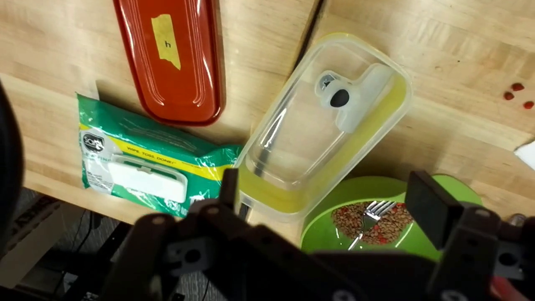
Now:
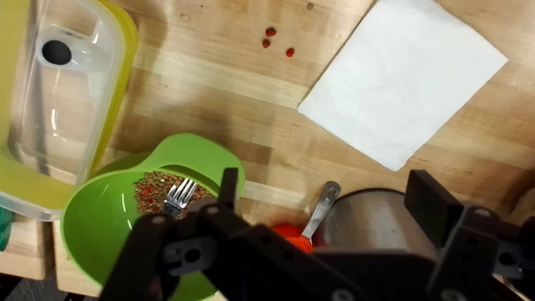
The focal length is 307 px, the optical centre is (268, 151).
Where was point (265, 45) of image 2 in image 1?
[507, 97]
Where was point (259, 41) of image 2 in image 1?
[501, 93]
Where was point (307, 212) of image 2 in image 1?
hidden
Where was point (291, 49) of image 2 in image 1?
[531, 102]
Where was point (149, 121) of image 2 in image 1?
hidden
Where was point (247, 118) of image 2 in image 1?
[460, 154]
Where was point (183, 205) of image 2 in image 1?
[378, 217]
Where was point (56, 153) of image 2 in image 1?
[275, 163]
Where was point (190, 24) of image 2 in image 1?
[441, 75]
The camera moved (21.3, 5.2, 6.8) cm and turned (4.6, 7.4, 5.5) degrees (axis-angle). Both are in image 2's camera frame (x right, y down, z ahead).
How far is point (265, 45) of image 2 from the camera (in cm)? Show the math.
Match in image 1: (507, 97)
Lens distortion: small
Without the rotation = (507, 97) rotated by (-4.6, -7.4, -5.5) degrees = (442, 107)
Shift in x = 442 - 265 = 177 px
Pixels from centre = 442 - 268 = 174 px
Depth = (focal length * move right - pixels from centre * move ahead) / shift = (307 * 21.3 - 174 * 6.8) / 177 = (6539.1 - 1183.2) / 177 = 5355.9 / 177 = 30.3 cm
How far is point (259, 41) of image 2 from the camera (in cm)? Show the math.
Match in image 1: (501, 93)
Lens distortion: small
Without the rotation = (501, 93) rotated by (-4.6, -7.4, -5.5) degrees = (437, 104)
Shift in x = 437 - 259 = 178 px
Pixels from centre = 437 - 268 = 169 px
Depth = (focal length * move right - pixels from centre * move ahead) / shift = (307 * 21.3 - 169 * 6.8) / 178 = (6539.1 - 1149.2) / 178 = 5389.9 / 178 = 30.3 cm
